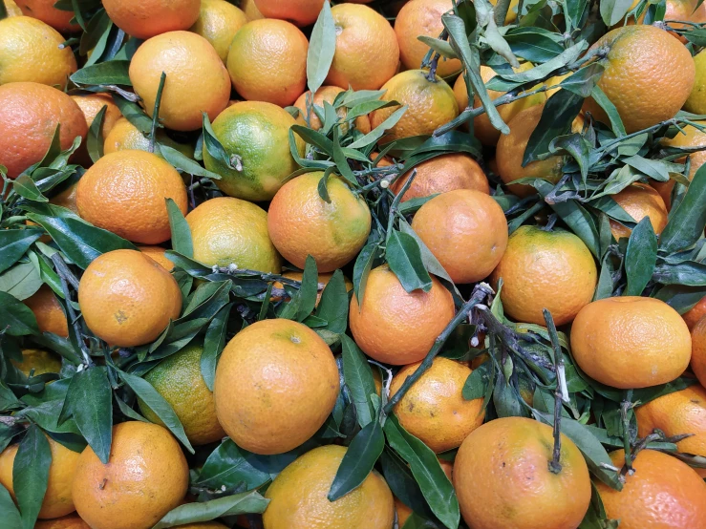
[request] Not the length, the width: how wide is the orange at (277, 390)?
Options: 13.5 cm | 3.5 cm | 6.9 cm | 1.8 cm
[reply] 6.9 cm
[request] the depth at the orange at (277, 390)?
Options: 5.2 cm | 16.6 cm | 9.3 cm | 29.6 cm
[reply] 29.6 cm
